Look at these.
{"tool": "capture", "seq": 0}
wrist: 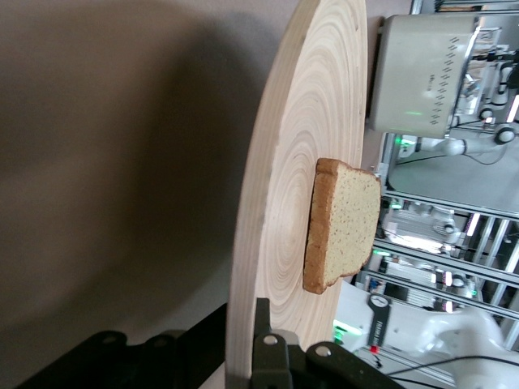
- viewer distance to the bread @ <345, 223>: 264 mm
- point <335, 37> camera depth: 192 mm
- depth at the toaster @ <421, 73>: 627 mm
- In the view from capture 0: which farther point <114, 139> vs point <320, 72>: Point <320, 72>
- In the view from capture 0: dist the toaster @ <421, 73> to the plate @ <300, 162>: 560 mm
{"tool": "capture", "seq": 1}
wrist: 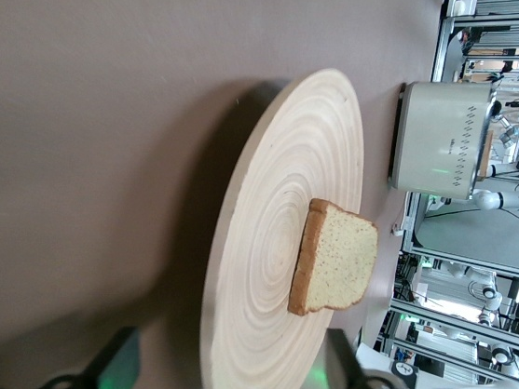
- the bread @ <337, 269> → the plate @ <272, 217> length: 134 mm
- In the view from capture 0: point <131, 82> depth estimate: 142 mm
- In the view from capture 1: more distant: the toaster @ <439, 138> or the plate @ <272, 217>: The toaster
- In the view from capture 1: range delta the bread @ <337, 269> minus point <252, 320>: 96 mm
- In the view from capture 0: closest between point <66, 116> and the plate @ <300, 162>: Point <66, 116>
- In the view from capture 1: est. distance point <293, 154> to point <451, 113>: 588 mm
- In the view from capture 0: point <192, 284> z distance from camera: 220 mm
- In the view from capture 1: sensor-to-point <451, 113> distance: 731 mm
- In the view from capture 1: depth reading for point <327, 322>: 411 mm
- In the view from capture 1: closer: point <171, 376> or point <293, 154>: Point <171, 376>
